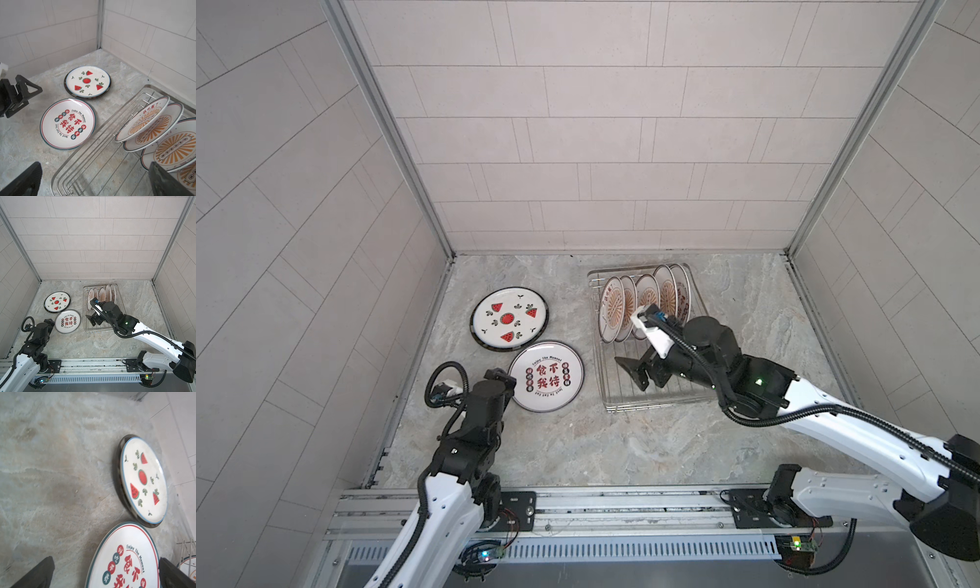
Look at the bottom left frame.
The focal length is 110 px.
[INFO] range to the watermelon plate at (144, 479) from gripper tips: 24.5 centimetres
